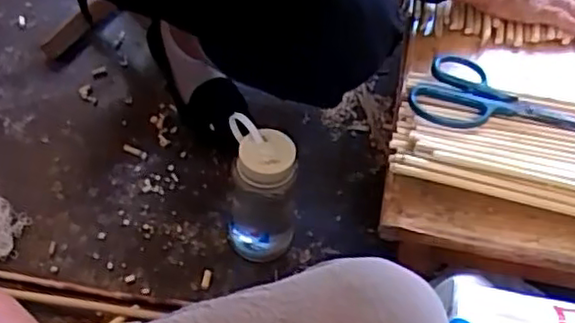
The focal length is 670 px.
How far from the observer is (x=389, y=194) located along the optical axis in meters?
0.629

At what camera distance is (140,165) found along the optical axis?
0.936 m

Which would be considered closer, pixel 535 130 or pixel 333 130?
pixel 535 130

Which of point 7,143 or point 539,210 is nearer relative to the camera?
point 539,210

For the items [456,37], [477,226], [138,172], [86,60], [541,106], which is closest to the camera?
[477,226]

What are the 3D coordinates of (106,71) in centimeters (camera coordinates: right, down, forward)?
(-29.3, -14.5, 107.2)

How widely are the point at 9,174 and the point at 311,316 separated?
2.237 feet

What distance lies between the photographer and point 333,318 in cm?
36.6

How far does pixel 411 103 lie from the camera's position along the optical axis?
67.8cm

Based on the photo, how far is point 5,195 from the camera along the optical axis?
89.3 centimetres

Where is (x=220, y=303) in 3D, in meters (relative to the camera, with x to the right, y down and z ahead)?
(-0.040, 0.085, 0.395)

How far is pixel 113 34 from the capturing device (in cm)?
113.2

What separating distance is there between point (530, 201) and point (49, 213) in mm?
604

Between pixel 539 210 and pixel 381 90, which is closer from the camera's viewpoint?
pixel 539 210

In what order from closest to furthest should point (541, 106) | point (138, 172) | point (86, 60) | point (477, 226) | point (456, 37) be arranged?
point (477, 226), point (541, 106), point (456, 37), point (138, 172), point (86, 60)

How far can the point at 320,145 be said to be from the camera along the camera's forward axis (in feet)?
3.279

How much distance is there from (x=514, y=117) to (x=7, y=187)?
0.654 metres

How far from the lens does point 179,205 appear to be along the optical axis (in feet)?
2.978

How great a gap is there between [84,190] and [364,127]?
41.5 cm

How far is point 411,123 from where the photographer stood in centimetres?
67.0

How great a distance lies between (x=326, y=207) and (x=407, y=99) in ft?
0.882

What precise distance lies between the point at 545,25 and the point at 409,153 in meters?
0.259

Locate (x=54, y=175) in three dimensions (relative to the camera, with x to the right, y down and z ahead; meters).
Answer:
(-0.321, 0.019, 0.905)
